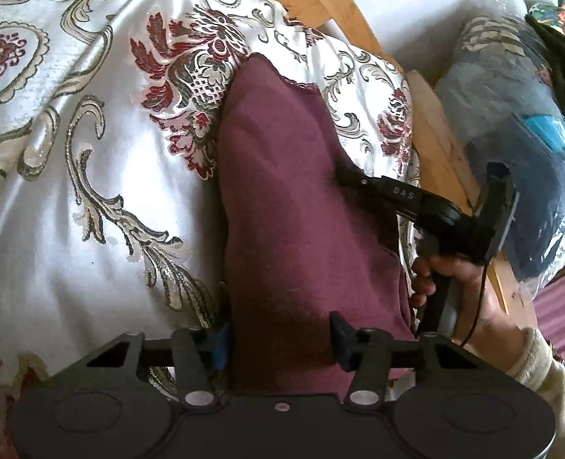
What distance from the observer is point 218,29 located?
203 mm

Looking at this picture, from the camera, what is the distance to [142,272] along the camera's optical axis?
0.125 metres

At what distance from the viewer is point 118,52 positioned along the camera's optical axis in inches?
4.87

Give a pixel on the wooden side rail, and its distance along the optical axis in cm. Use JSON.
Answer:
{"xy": [441, 141], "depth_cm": 51.7}

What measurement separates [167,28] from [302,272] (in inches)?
8.24

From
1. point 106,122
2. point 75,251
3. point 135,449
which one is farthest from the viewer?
point 106,122

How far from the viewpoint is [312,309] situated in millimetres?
135

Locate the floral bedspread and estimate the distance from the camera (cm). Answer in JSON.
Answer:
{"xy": [73, 201], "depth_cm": 10.3}

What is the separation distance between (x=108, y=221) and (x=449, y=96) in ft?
2.110

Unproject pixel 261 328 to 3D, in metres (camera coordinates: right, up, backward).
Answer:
(-0.010, -0.049, -0.132)

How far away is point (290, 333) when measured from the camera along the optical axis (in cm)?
13.0

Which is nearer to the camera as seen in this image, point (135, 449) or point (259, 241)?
point (135, 449)

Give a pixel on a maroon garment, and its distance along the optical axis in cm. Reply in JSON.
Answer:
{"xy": [287, 201], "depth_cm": 16.4}

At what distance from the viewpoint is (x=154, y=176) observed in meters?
0.154

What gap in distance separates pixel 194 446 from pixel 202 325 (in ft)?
0.341

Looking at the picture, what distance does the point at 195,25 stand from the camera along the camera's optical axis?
184 mm

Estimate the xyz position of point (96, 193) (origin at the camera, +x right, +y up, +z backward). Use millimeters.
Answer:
(-92, 20, -116)

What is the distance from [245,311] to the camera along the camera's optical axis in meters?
0.137

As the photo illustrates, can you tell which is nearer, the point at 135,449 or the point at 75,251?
the point at 135,449

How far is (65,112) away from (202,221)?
10.6cm
